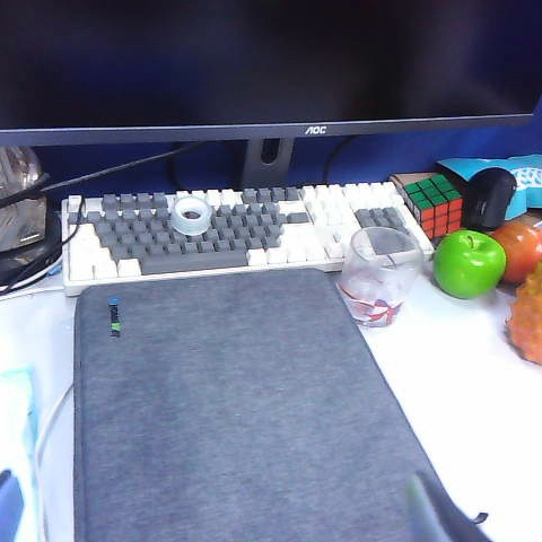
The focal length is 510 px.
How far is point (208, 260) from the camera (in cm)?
56.0
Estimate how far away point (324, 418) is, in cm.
44.3
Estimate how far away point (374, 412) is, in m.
0.453
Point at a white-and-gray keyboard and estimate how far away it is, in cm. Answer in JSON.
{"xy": [263, 228], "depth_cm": 60.8}
